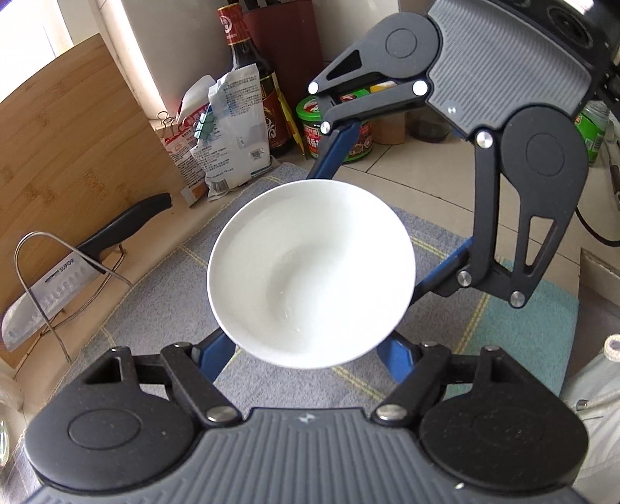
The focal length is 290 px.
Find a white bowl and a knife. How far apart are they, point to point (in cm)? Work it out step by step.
White bowl: pixel (311, 273), depth ≈ 18.3 cm
Knife: pixel (77, 263), depth ≈ 25.2 cm
Difference in the image plane ≈ 26.3 cm
Depth difference = 25.2 - 18.3 = 6.9 cm
Straight-line distance = √(difference in the image plane² + depth difference²) = √(26.3² + 6.9²) = 27.2 cm
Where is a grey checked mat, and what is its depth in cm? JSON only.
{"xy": [163, 309], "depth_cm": 28.6}
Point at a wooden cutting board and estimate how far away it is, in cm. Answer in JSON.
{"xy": [74, 155], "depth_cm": 23.1}
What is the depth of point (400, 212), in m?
0.310
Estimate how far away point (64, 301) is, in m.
0.251
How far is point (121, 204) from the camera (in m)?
0.285
